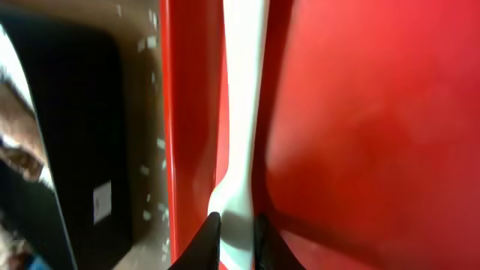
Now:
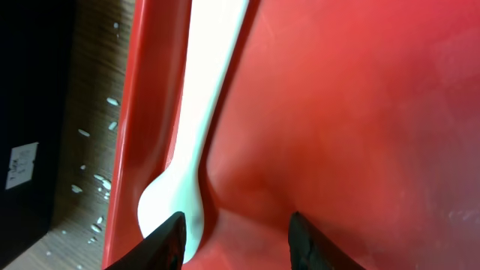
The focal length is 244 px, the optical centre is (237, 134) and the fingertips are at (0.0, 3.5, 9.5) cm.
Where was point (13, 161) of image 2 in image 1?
[95, 200]
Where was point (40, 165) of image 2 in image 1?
[117, 198]
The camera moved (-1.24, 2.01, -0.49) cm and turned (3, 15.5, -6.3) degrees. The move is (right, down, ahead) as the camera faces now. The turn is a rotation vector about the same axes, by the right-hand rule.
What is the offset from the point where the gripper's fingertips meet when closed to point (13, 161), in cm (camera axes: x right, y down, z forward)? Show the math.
Match in image 1: (95, 200)
Lens distortion: small
Corrected for the turn = (95, 200) rotated by (-3, -15.5, 6.3) degrees = (-27, 207)
Shift in y = 207 - 161 = 46 px
Pixels from centre = 207 - 134 = 73 px
Depth = (focal length * move down - pixels from centre * move ahead) / shift = (244 * 2.01 - 73 * (-0.49)) / 46 = (490.44 - (-35.77)) / 46 = 526.21 / 46 = 11.4 cm
Right of the camera = (x - centre x) * depth / focal length = (13 - 237) * 11.4 / 244 = -10.5 cm
Down from the camera = (y - centre y) * depth / focal length = (161 - 134) * 11.4 / 244 = 1.3 cm
Offset = (right, down, depth) - fingertips = (-10.5, 1.3, 11.4) - (0.0, 3.5, 9.5) = (-10.5, -2.2, 1.9) cm
Between the fingers? no
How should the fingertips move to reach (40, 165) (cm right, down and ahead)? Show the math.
Match in image 1: (117, 198)
Lens distortion: small
Corrected for the turn = (117, 198) rotated by (-3, -15.5, 6.3) degrees = (7, 206)
Shift in y = 206 - 165 = 41 px
Pixels from centre = 206 - 134 = 72 px
Depth = (focal length * move down - pixels from centre * move ahead) / shift = (244 * 2.01 - 72 * (-0.49)) / 41 = (490.44 - (-35.28)) / 41 = 525.72 / 41 = 12.8 cm
Right of the camera ≈ -10.5 cm
Down from the camera ≈ 1.6 cm
Offset = (right, down, depth) - fingertips = (-10.5, 1.6, 12.8) - (0.0, 3.5, 9.5) = (-10.5, -1.9, 3.3) cm
Between the fingers? no
